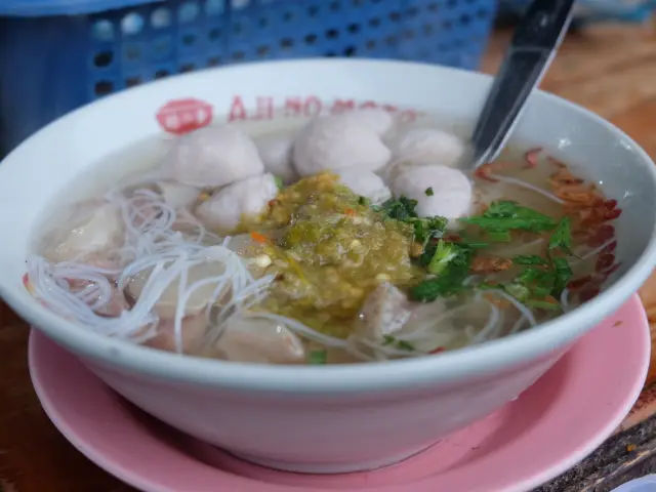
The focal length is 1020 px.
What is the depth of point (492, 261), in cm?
27.8
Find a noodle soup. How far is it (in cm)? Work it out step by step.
Location: (328, 245)
Edges: (29, 261), (611, 233)
Apparent span = sqrt((611 - 29)^2 + (261 - 233)^2) = 583 px
Actual span: about 15.8 cm
Depth = focal length * actual span / apparent span = 1020 * 15.8 / 583 = 27.6 cm
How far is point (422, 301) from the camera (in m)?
0.261
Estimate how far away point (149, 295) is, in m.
0.258
